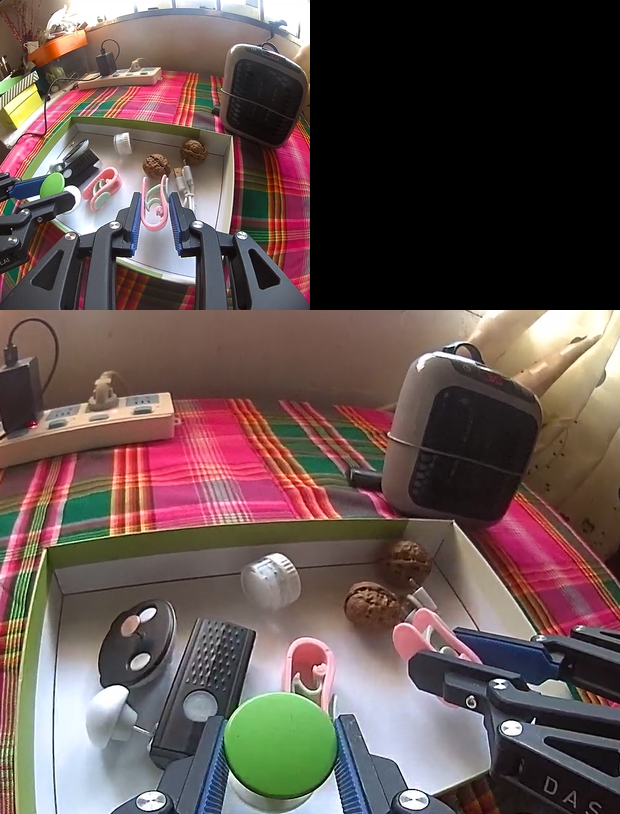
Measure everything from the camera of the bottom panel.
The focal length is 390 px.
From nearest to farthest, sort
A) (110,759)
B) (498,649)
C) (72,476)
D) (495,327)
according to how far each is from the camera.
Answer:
(110,759), (498,649), (72,476), (495,327)

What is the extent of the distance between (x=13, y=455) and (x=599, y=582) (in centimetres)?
57.7

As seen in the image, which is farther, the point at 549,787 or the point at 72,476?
the point at 72,476

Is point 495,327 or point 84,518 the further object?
point 495,327

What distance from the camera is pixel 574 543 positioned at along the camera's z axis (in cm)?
36.9

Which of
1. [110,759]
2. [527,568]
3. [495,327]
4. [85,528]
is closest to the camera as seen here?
[110,759]

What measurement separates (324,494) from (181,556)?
0.454 ft

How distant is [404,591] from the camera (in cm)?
22.7

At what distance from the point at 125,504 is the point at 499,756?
25.4 centimetres

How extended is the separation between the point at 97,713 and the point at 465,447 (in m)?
0.271

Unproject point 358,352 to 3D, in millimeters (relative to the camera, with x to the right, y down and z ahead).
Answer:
(71, -300, 491)

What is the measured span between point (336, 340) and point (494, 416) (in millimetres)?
321

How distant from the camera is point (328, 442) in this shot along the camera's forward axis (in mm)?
386

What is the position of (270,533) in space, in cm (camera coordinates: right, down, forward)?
(-2.0, -1.5, 19.9)

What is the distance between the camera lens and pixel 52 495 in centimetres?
24.4

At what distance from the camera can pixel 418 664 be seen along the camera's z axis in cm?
15.9

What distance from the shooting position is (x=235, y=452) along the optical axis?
1.084ft

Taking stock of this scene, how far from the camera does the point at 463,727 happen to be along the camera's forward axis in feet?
0.548

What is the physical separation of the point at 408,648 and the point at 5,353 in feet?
1.327

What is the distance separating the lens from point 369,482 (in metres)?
0.321

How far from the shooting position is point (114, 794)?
112 millimetres

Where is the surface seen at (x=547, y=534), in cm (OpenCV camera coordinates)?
(25.3, -3.8, 35.9)
